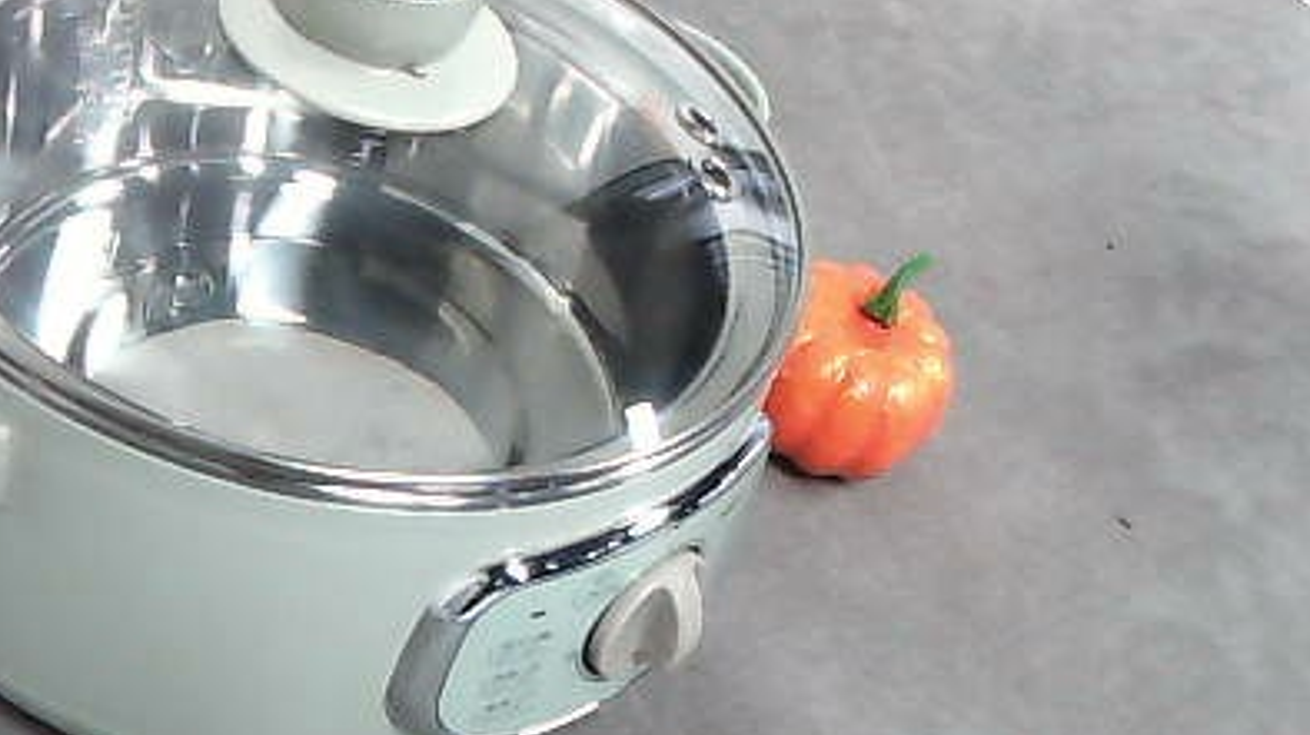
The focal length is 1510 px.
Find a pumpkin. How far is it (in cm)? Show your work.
Position in the image: (859, 374)
Endpoints: (831, 477), (903, 276)
Apparent size = sqrt((903 - 831)^2 + (477 - 276)^2) = 214 px
Physical size ≈ 7.7 cm
Depth = focal length * physical size / apparent size = 1510 * 7.7 / 214 = 54.3 cm
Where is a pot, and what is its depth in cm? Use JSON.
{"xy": [174, 550], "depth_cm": 32.0}
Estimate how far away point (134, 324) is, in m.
0.484
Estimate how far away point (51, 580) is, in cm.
34.0
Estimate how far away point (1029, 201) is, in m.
0.718
